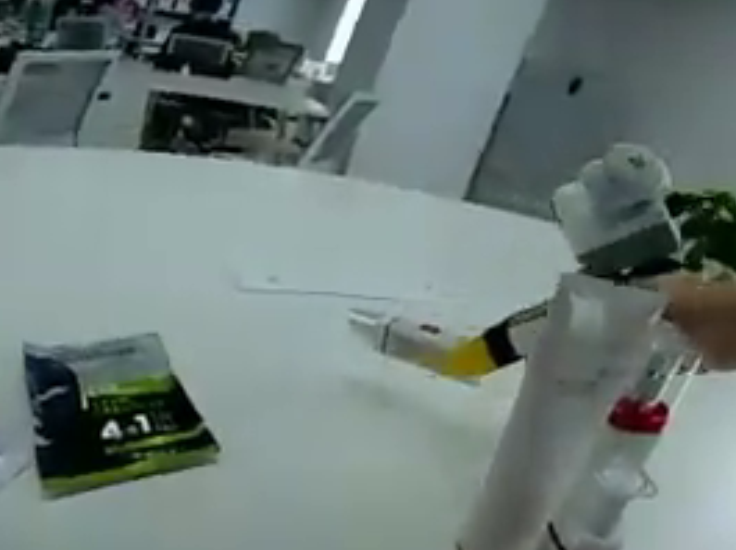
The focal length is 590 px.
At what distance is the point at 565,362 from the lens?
0.742 feet

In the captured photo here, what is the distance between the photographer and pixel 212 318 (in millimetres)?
522

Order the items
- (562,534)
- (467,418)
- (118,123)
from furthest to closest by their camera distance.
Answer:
(118,123)
(467,418)
(562,534)

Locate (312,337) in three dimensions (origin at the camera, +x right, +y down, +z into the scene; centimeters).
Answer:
(-5.1, 5.5, 53.3)

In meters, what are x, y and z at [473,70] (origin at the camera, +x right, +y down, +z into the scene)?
(0.493, -1.106, 3.001)

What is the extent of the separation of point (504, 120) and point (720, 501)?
154.48 inches

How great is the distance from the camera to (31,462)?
304 mm

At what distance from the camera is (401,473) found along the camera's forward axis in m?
0.378

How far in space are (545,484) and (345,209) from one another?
0.788 m

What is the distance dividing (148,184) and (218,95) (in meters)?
1.713

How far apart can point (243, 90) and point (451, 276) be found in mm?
2280

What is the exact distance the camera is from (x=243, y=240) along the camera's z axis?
73.0 cm

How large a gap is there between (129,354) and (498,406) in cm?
31.6

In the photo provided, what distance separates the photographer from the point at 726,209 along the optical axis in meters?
0.958

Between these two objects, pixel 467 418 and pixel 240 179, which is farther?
pixel 240 179

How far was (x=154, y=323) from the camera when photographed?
0.489 metres

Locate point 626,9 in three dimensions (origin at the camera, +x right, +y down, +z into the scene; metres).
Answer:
(1.450, -1.765, 3.215)

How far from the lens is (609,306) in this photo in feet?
0.735

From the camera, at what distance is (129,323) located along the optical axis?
479 mm

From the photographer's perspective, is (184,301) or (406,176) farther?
(406,176)

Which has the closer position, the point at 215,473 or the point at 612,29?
the point at 215,473

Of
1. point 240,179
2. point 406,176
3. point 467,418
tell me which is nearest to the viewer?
point 467,418

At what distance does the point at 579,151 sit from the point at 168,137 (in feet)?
8.249
